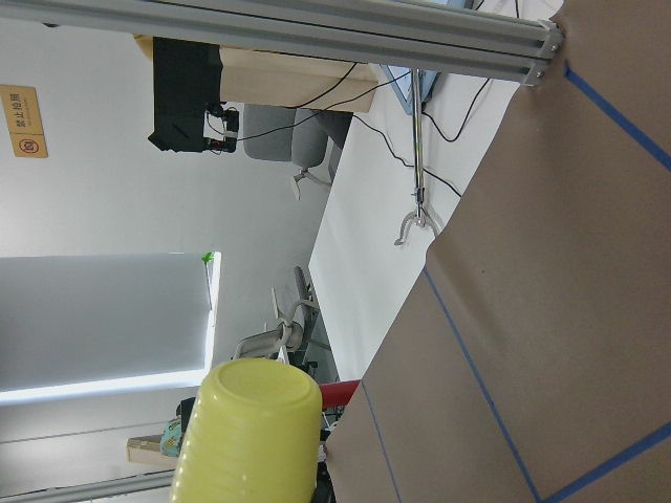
From where this photo was taken, how far away is pixel (448,66)?
a. 53.3 cm
b. 100.5 cm
Answer: a. 53.3 cm
How far does the camera sit from pixel (475,117)?
a. 87.5 cm
b. 41.8 cm
Answer: a. 87.5 cm
Is pixel (548,245) set back farther from the camera than pixel (442,22)?
a. No
b. Yes
Answer: b. Yes
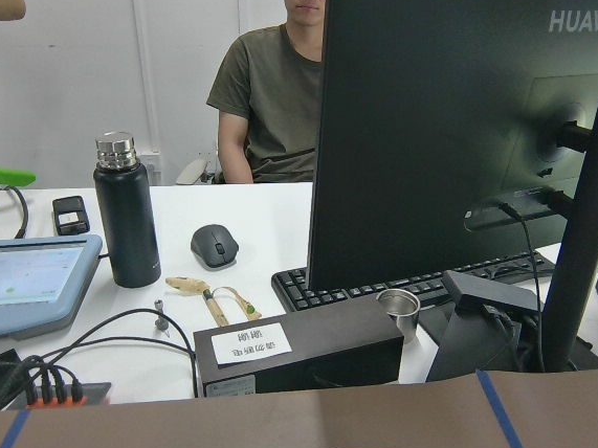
From where this photo was taken, how far away is pixel (398,76)?
a. 144.0 cm
b. 40.5 cm
c. 271.5 cm
d. 76.4 cm
Answer: b. 40.5 cm
How far does the camera sit from the black monitor @ (448,126)?
a. 44.7 cm
b. 29.1 cm
Answer: a. 44.7 cm
Is pixel (66,333) set back farther from the camera than the black box @ (292,356)?
a. Yes
b. No
Answer: a. Yes
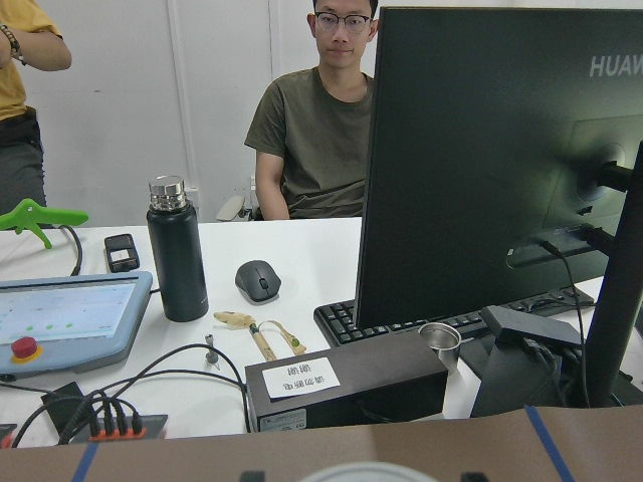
From where this photo was taken, how far away is the dark bottle @ (176,251)?
a. 31.2 cm
b. 14.2 cm
c. 68.4 cm
Answer: c. 68.4 cm
How far does the camera sit from pixel (203,49)?
a. 201.8 cm
b. 49.9 cm
c. 24.8 cm
d. 100.3 cm
Answer: a. 201.8 cm
Is pixel (438,446) set back farther from the camera than pixel (4,192)?
a. No
b. Yes
Answer: a. No
